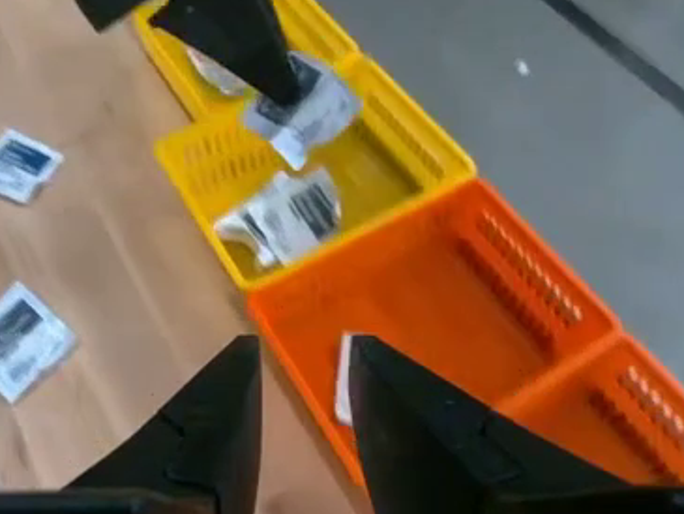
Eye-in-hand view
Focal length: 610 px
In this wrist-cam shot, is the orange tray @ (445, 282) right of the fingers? Yes.
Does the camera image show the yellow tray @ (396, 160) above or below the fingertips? Above.
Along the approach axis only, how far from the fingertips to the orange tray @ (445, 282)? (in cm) 24 centimeters.
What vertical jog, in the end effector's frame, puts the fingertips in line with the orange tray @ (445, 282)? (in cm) 9 centimeters down.
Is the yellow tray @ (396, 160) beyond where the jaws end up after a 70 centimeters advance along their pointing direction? No.
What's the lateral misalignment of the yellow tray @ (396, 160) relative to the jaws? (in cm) 8 centimeters right.
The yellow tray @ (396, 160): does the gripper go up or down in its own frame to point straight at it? Down.
